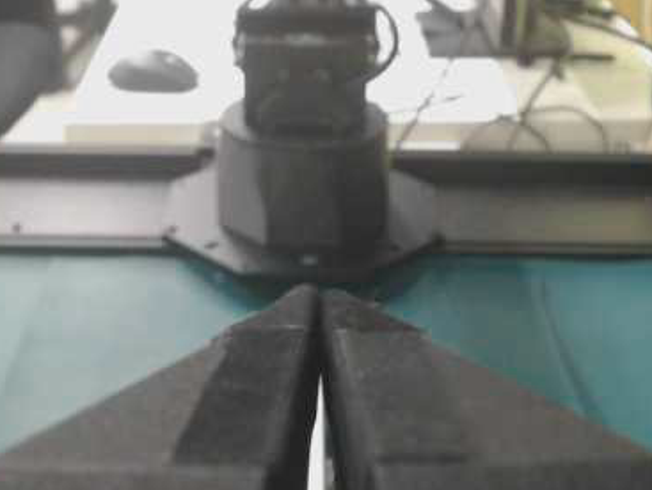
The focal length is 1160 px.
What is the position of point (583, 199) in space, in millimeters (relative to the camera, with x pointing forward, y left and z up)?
(824, -183, 32)

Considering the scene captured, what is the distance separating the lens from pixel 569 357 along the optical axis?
62.9 centimetres

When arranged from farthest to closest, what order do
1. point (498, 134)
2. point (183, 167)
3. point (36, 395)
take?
point (498, 134) > point (183, 167) > point (36, 395)

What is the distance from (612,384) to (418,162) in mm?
288

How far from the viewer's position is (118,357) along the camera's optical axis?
0.623m

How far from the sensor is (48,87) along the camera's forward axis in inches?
69.03

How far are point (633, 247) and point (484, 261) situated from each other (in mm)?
101

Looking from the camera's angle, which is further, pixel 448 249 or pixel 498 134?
pixel 498 134

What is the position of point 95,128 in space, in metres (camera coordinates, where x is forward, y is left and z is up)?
(1.135, 0.227, 0.114)

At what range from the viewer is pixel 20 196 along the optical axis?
81.0 centimetres

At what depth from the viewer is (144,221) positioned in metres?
0.782

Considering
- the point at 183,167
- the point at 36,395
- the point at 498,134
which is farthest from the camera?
the point at 498,134

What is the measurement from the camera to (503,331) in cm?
65.1

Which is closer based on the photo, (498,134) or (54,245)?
(54,245)

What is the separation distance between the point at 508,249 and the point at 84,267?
0.266 meters

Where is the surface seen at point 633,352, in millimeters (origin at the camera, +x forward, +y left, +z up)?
(637, -169, -59)

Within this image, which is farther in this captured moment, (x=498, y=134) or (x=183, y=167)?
(x=498, y=134)

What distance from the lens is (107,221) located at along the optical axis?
781mm

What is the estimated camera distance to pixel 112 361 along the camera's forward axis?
2.031 feet

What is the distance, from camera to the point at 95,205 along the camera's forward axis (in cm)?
80.0

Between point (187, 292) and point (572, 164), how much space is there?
31.7 cm

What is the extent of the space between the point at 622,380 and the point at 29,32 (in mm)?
1481

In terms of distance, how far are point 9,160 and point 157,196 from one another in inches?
4.69
